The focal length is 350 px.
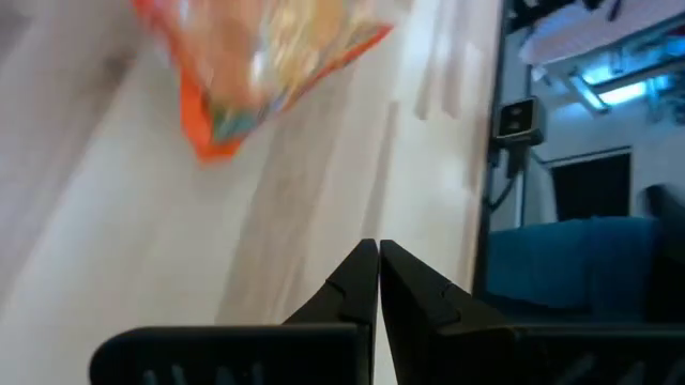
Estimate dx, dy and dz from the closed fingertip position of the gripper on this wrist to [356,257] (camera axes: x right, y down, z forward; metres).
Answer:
(-0.007, -0.003, -0.019)

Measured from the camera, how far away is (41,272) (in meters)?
0.15

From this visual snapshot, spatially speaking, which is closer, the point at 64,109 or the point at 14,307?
the point at 14,307

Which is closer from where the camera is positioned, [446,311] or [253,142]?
[446,311]

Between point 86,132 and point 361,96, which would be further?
point 361,96

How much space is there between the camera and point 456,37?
38.8 centimetres

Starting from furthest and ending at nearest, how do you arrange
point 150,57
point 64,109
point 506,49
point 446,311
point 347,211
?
point 506,49, point 347,211, point 150,57, point 64,109, point 446,311

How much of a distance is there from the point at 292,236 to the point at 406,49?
8.53 inches

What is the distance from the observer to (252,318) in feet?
0.66

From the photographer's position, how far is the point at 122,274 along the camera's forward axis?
0.17 m

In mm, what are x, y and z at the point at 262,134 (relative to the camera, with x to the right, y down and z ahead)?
(-54, -40, 223)

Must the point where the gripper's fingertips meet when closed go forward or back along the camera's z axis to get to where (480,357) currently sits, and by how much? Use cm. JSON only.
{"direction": "back", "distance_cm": 6.6}

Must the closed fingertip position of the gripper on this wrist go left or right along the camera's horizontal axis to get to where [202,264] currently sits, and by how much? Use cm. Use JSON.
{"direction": "left", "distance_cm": 8.8}

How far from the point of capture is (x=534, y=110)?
1.188 feet

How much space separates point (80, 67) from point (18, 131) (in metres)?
0.04

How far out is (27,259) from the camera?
145 millimetres

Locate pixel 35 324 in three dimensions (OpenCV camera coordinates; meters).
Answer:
(-0.130, 0.054, 0.143)

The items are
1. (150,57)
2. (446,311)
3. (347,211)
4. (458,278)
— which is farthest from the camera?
(458,278)

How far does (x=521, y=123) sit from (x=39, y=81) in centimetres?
38.8

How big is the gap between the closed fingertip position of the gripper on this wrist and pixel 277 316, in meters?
0.12

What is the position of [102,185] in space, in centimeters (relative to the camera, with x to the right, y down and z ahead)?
(-11.7, -0.5, 16.5)

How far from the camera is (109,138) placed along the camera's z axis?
0.17 m

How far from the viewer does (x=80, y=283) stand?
0.15 m

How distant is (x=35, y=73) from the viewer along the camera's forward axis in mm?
156

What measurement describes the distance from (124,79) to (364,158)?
0.17 metres

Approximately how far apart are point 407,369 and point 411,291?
0.02m

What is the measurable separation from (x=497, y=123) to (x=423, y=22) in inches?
5.31
